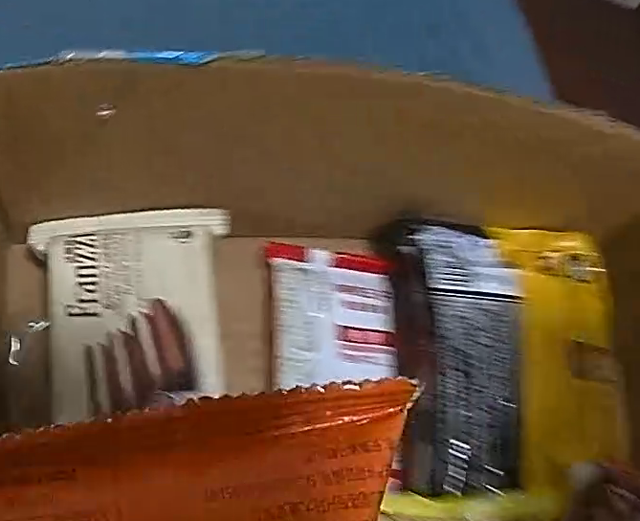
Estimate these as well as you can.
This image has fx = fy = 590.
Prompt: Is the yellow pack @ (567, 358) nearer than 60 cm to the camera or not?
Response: Yes

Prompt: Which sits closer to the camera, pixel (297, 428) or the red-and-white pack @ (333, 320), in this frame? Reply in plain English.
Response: Pixel (297, 428) is in front.

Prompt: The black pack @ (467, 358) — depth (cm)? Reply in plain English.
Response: Roughly 22.9 cm from the viewpoint.

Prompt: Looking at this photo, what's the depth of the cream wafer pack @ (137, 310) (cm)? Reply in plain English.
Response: 20.0 cm.

